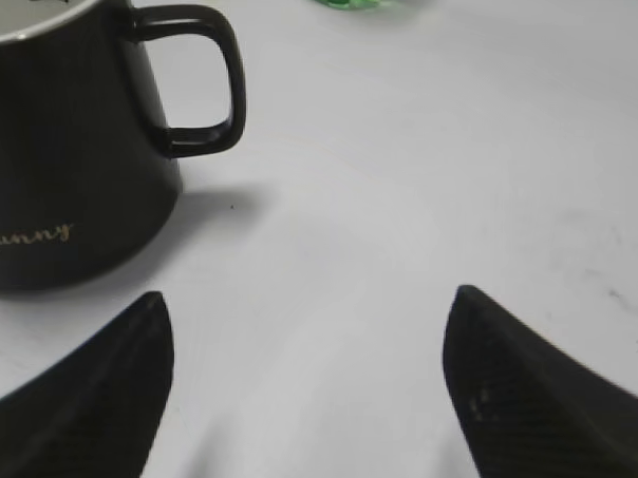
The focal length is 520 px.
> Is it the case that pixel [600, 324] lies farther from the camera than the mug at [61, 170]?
Yes
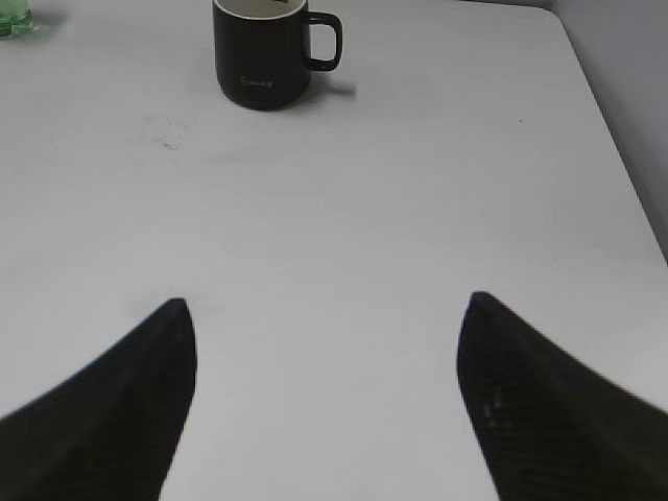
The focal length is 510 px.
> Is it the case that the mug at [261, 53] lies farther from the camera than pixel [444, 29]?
No
